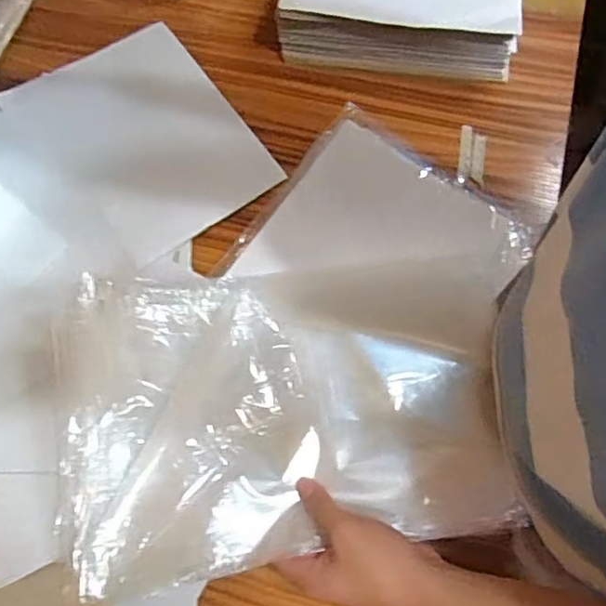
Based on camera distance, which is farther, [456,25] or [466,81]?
[466,81]

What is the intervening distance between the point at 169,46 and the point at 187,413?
0.417 m

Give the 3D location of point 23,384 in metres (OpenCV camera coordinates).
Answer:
(-0.250, 0.071, 0.570)

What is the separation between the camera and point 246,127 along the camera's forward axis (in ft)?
2.147

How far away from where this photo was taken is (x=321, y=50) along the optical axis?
64.8 centimetres

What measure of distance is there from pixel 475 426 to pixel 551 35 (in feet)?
1.531

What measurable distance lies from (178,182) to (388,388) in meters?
0.305

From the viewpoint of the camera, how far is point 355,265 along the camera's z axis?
1.866ft

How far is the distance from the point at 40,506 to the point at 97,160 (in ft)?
1.090

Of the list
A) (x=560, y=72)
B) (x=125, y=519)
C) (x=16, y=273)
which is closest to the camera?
(x=125, y=519)

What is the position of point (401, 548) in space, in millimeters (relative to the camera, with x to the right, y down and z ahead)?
(74, 179, 448)

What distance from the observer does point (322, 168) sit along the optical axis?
612 millimetres

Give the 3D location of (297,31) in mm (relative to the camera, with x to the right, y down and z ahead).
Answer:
(-4, -299, 636)

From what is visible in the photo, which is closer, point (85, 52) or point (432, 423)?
point (432, 423)

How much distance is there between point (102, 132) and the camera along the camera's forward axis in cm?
63.5

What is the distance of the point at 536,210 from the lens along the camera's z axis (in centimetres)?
58.7

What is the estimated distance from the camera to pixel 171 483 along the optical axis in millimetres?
502

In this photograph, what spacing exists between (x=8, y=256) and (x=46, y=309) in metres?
0.059

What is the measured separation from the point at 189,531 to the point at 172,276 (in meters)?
0.231

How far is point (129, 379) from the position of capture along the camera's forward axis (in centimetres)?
52.4

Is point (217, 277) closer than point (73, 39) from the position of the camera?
Yes

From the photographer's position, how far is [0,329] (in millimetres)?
575

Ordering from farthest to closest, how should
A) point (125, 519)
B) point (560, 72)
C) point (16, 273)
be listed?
point (560, 72)
point (16, 273)
point (125, 519)
